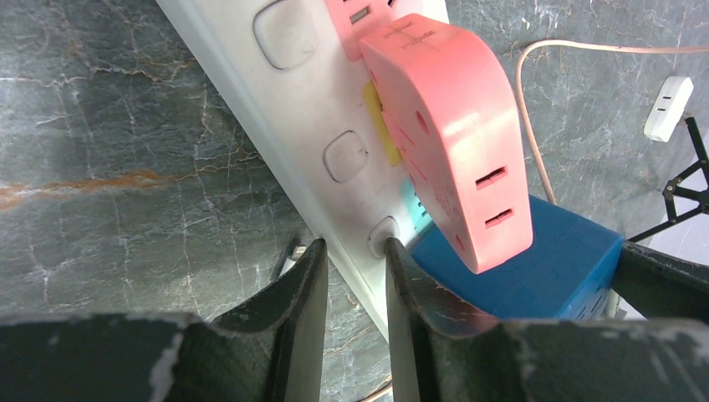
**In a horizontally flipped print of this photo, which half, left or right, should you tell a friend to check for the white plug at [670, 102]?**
left

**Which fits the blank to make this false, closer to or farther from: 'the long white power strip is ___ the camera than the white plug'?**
farther from

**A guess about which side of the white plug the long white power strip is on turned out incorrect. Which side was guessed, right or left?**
right

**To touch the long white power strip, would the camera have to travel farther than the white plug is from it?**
no

